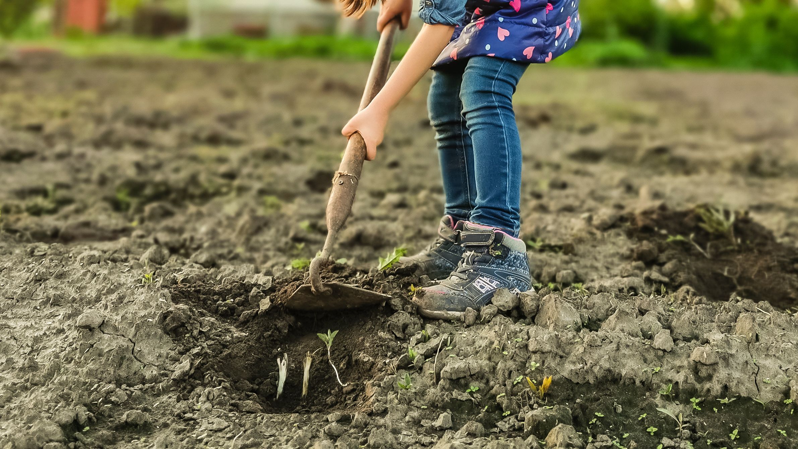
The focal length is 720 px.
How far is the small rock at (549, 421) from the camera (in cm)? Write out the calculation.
Opposite edges: (524, 425), (571, 418)
True span ~ 13.5 cm
Span in the image = sqrt((571 - 524)**2 + (425 - 418)**2) = 48 px
Depth = focal length * true span / span in the image = 720 * 13.5 / 48 = 202.5 cm
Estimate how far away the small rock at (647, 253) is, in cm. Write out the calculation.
Opposite edges: (633, 253), (658, 253)
True span ~ 11.5 cm
Span in the image = 658 - 633 = 25 px
Depth = focal length * true span / span in the image = 720 * 11.5 / 25 = 331.2 cm
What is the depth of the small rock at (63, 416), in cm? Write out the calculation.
Opposite edges: (52, 416), (76, 416)
True span ~ 6.4 cm
Span in the image = 76 - 52 = 24 px
Depth = focal length * true span / span in the image = 720 * 6.4 / 24 = 192.0 cm
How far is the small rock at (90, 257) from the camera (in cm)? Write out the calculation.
Opposite edges: (77, 260), (101, 255)
True span ~ 9.6 cm
Span in the image = sqrt((101 - 77)**2 + (260 - 255)**2) = 25 px
Depth = focal length * true span / span in the image = 720 * 9.6 / 25 = 276.5 cm
